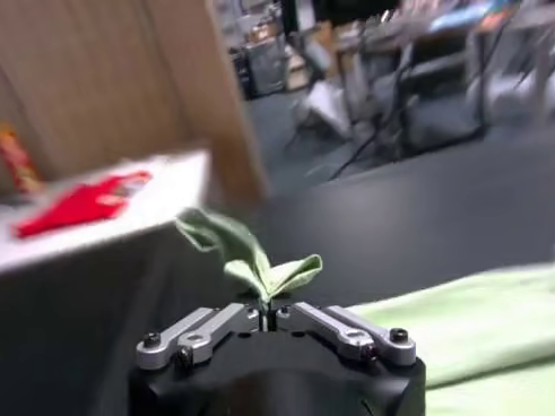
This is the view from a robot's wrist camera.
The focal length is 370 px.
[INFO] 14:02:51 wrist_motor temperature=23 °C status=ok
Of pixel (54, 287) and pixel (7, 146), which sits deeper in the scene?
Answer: pixel (7, 146)
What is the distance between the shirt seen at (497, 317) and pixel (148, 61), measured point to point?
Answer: approximately 50.1 inches
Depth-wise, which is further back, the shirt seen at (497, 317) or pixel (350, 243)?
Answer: pixel (350, 243)
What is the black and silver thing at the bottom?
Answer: A robot gripper
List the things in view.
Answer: A gripper, light green fabric, a red cloth-like item on a white surface, a dark tabletop, a wooden panel and blurry background clutter.
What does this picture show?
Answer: A robot gripper pinches a piece of light green fabric above a dark surface, with a blurry, cluttered room behind it.
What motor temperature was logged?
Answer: The logged wrist motor temperature was 23 °C.
